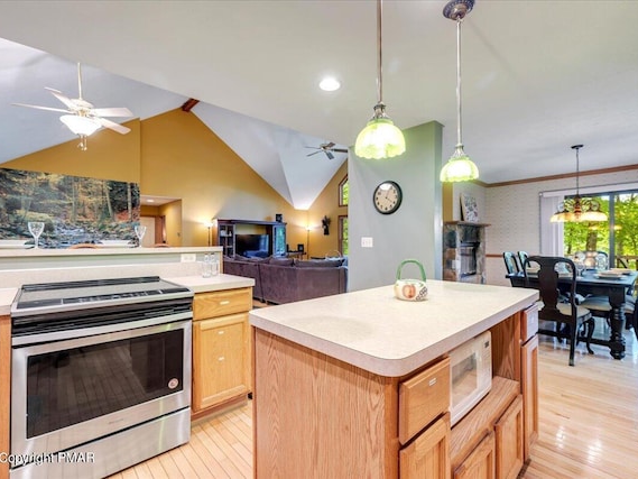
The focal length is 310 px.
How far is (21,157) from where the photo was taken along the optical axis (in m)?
6.18

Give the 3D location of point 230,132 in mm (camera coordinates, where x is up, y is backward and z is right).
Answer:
(3154, -8969, -2628)

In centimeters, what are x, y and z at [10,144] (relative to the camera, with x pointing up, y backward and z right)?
(170, -530, -549)

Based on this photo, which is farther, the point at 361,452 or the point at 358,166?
the point at 358,166

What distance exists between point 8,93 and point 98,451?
191 inches

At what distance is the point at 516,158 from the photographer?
4910mm

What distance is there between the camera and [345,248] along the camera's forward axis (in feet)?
35.2

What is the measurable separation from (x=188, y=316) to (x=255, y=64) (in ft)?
5.69

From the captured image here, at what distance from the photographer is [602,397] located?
237 centimetres

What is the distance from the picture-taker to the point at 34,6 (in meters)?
1.54

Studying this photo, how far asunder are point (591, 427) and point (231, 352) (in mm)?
2408

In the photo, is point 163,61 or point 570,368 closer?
point 163,61

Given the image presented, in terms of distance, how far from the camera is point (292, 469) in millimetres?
1078

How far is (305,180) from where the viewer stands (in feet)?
33.8

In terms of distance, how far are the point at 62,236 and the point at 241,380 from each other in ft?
23.1

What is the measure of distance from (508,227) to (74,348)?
7.11m

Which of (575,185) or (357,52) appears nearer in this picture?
(357,52)

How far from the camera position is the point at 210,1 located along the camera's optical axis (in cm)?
154

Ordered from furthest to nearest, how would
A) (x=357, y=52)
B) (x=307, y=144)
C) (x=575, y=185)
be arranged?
(x=307, y=144), (x=575, y=185), (x=357, y=52)

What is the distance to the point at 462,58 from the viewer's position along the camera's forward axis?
2067 mm

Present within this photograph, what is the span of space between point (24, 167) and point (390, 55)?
25.8ft

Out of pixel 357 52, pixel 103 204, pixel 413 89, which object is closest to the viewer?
pixel 357 52

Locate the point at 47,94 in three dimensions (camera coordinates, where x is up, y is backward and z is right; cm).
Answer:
(224, -462, -420)
